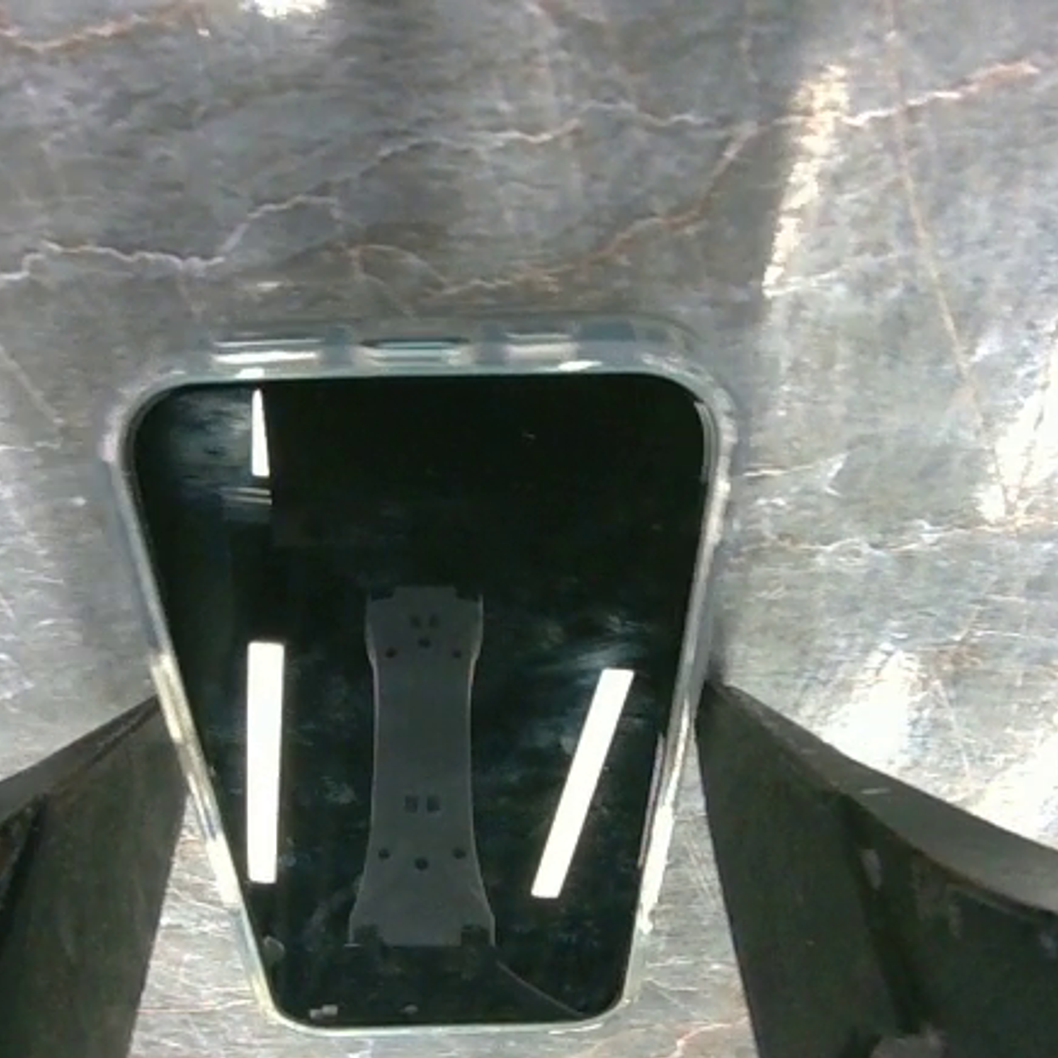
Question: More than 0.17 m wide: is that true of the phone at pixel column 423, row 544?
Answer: no

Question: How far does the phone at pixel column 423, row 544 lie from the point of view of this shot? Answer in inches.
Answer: 4.9

